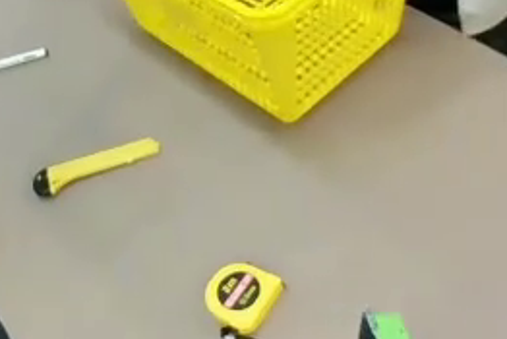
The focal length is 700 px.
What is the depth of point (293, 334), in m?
0.586
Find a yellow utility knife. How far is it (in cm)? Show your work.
Pixel: (55, 177)
Edge pixels: (33, 188), (151, 140)
Size in pixels = √((151 - 33)² + (188 - 140)²) = 127 px
Real size ≈ 14.1 cm
Depth = focal length × real size / size in pixels = 700 × 14.1 / 127 = 77.7 cm
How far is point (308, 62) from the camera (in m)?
0.674
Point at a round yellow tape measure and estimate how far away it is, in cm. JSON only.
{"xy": [240, 297], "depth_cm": 60.3}
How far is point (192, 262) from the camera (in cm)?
66.2
